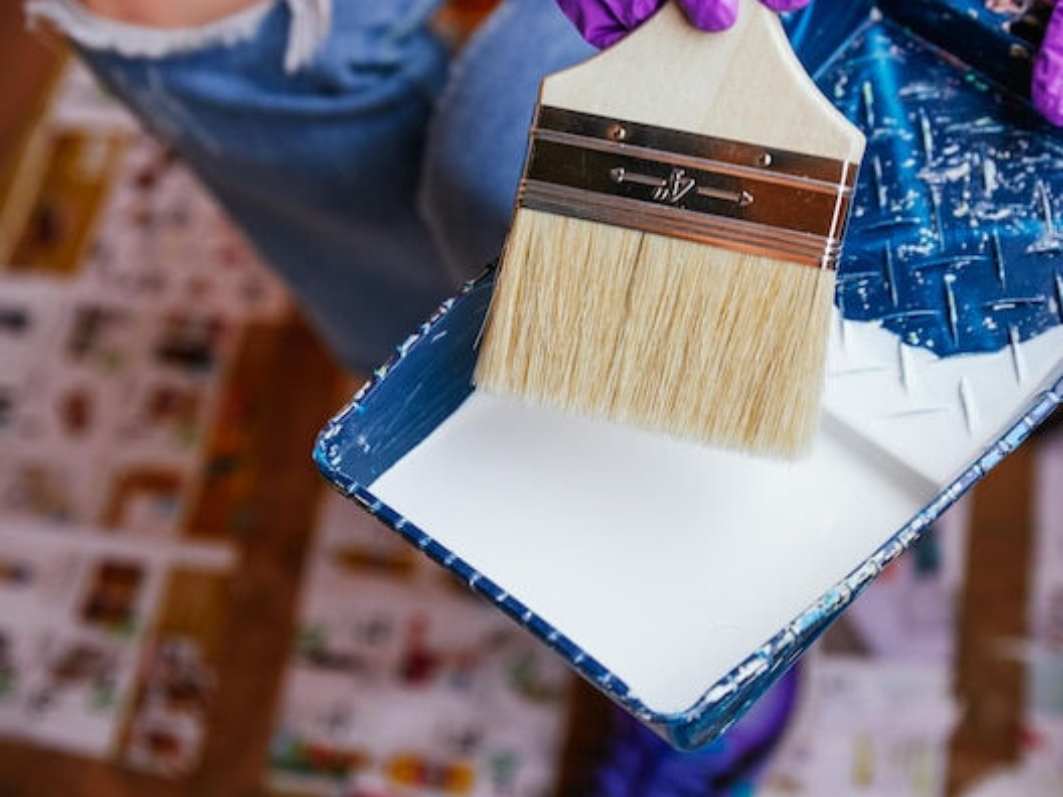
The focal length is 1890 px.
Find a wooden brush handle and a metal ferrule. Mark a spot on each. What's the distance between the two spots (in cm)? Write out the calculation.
Wooden brush handle: at (709, 83), depth ≈ 59.6 cm
Metal ferrule: at (689, 188), depth ≈ 59.3 cm
Gap in the image plane ≈ 3.4 cm
Depth gap = 59.6 − 59.3 = 0.3 cm
Total distance = √(gap in the image plane² + depth gap²) = √(3.4² + 0.3²) = 3.4 cm
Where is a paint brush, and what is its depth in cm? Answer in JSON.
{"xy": [679, 238], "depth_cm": 59.6}
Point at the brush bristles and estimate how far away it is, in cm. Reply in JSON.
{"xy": [661, 335], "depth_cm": 60.3}
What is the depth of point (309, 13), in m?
0.812
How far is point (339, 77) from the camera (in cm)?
82.1
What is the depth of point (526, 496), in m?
0.640
